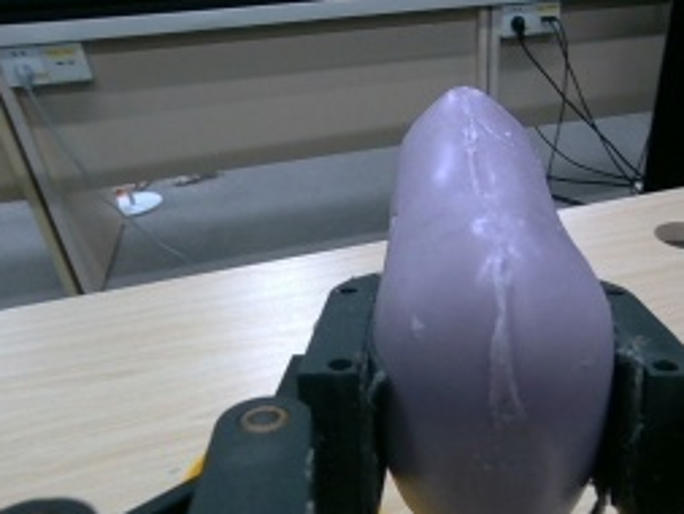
the eggplant @ (493, 350) z distance from camera = 64 millimetres
the eggplant @ (493, 350) distance from pixel (339, 220) = 2115 millimetres
pixel (50, 271)–pixel (650, 39) distance = 2098 millimetres
distance camera to pixel (655, 225) = 471 millimetres
